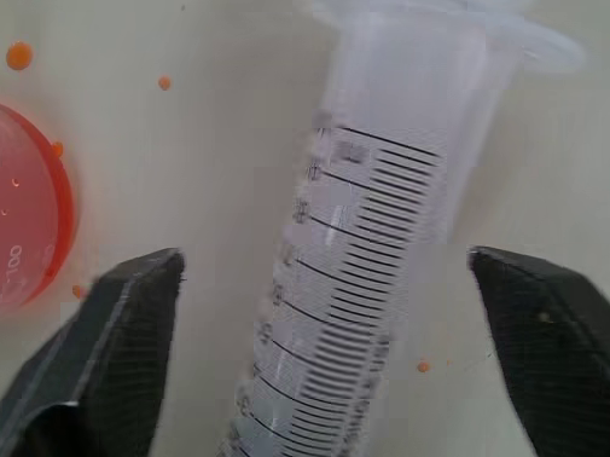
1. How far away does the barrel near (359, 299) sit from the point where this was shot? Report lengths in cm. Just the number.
9.3
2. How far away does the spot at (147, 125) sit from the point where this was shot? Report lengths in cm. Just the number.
13.4
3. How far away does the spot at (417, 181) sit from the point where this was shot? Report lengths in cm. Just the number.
8.8
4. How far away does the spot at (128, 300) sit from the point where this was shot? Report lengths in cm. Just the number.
7.2
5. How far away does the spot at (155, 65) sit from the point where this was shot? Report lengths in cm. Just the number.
13.1
